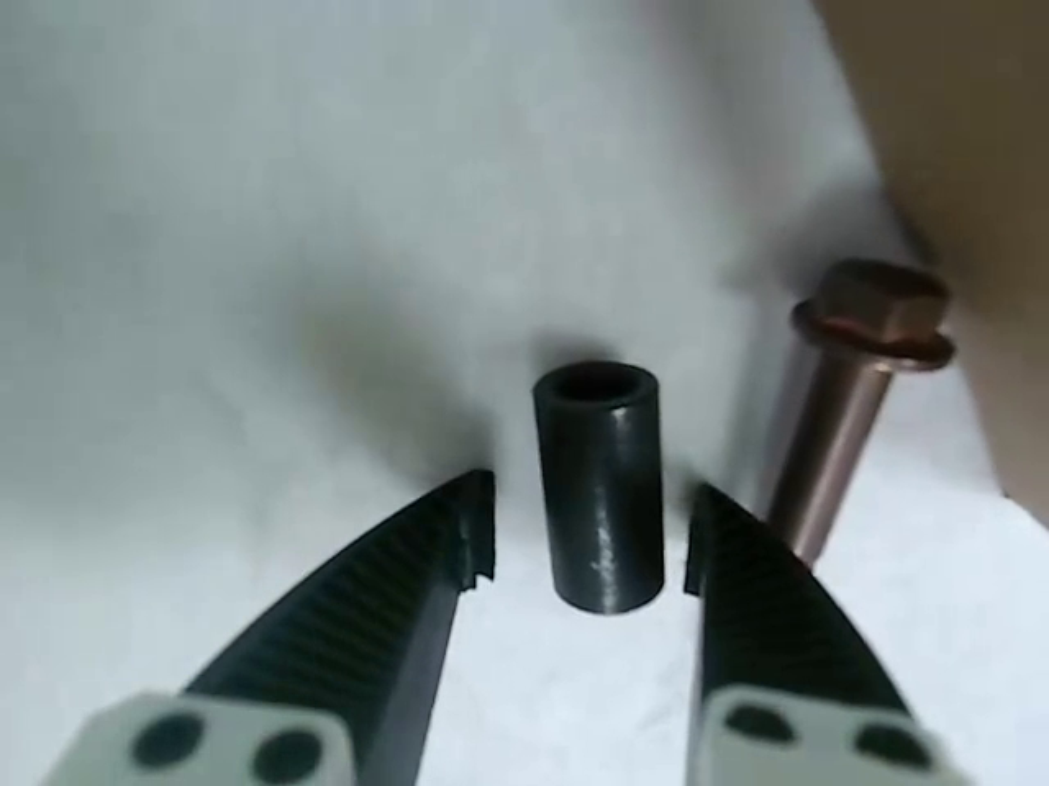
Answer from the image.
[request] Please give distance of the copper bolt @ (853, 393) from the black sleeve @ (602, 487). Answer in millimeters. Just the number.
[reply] 39
